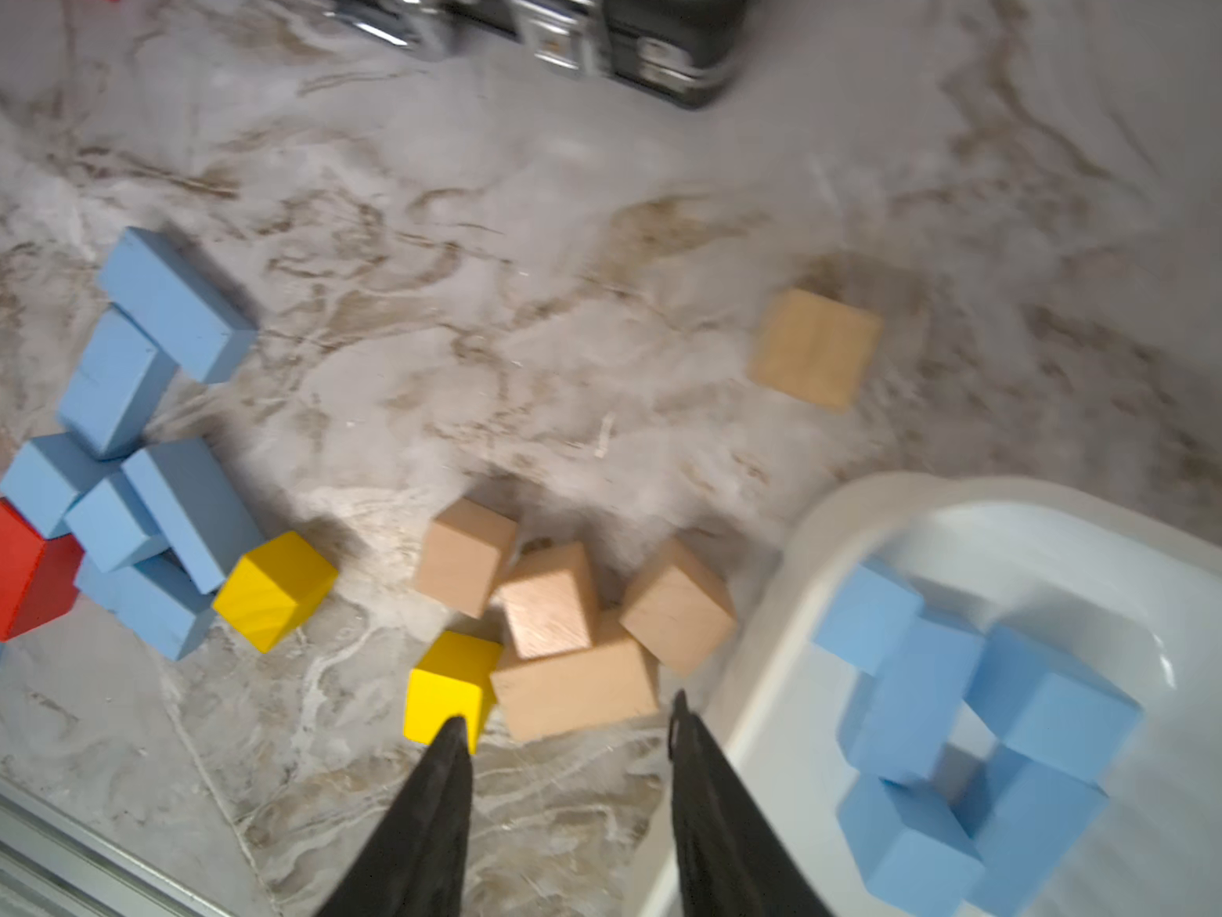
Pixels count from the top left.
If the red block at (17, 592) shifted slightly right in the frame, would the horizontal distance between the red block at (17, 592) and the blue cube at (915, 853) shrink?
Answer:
yes
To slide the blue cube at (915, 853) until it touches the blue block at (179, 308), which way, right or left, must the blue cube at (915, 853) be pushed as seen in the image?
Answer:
left
